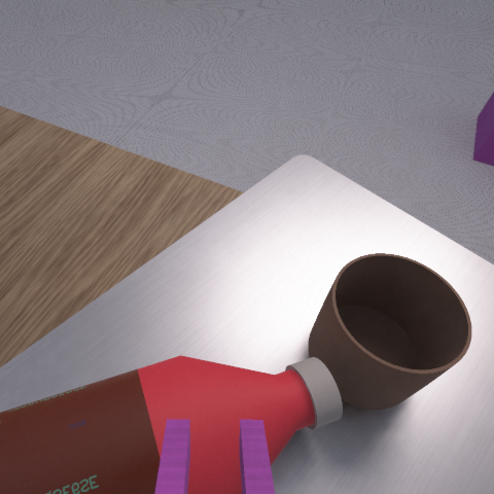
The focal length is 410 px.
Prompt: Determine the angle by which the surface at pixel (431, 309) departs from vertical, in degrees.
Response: 1

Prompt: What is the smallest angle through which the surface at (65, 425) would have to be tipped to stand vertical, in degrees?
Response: 70

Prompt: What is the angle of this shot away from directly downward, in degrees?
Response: 39

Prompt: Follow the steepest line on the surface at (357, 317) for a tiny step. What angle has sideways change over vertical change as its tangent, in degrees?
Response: 90

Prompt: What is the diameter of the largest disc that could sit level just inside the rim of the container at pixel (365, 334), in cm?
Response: 6.3

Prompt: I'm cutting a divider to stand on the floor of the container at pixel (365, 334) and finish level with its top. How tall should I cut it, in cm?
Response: 5.1

